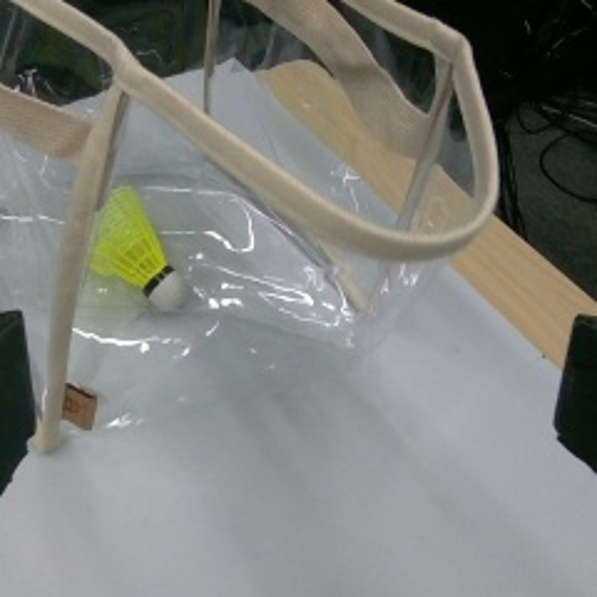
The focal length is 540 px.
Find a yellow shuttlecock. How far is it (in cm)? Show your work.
Pixel: (130, 257)
Endpoints: (99, 273), (158, 241)
Apparent size = √((158 - 99)² + (273 - 241)²) = 67 px
Actual size ≈ 4.6 cm
Distance from the camera = focal length × actual size / apparent size = 540 × 4.6 / 67 = 37.1 cm
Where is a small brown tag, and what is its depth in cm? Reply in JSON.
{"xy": [83, 401], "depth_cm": 27.1}
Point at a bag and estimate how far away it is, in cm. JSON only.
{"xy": [217, 155], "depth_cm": 15.9}
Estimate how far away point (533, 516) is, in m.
0.30
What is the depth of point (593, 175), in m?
1.46
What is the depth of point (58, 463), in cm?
29.8
